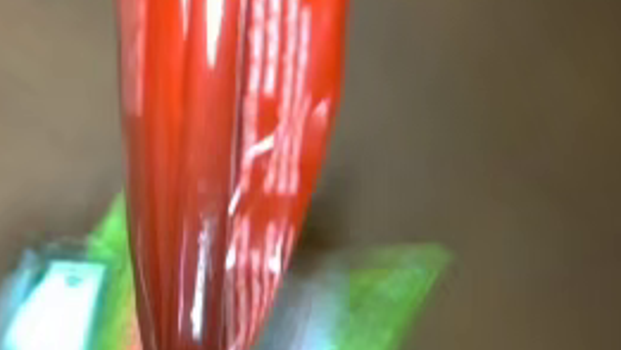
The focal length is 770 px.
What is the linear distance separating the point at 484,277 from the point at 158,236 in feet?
1.28

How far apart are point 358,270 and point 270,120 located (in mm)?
332

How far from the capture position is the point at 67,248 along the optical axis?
31.9 centimetres

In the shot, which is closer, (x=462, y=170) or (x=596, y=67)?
(x=462, y=170)

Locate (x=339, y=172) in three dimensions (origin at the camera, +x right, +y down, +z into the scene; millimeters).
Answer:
(12, -2, 387)

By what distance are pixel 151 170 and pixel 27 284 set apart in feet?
0.83

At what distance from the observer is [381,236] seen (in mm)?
408

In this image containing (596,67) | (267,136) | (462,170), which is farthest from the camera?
(596,67)

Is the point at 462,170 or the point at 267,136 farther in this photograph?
the point at 462,170

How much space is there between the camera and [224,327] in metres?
0.08

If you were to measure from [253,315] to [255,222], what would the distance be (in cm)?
1.0

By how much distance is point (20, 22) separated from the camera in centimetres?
29.6

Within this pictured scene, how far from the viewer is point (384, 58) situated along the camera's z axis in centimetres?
38.8

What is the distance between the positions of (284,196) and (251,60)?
0.047 ft

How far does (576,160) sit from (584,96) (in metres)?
0.04

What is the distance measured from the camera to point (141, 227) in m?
0.08

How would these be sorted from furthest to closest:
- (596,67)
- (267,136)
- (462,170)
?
(596,67), (462,170), (267,136)

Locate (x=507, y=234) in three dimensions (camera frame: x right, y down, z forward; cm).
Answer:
(10.7, 3.2, 45.2)

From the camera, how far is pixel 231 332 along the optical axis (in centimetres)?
8.0

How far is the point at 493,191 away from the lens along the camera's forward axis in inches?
17.34

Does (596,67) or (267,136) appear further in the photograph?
(596,67)

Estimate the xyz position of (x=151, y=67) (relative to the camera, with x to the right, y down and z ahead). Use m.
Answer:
(-0.016, -0.011, 0.075)

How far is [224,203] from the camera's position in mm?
77
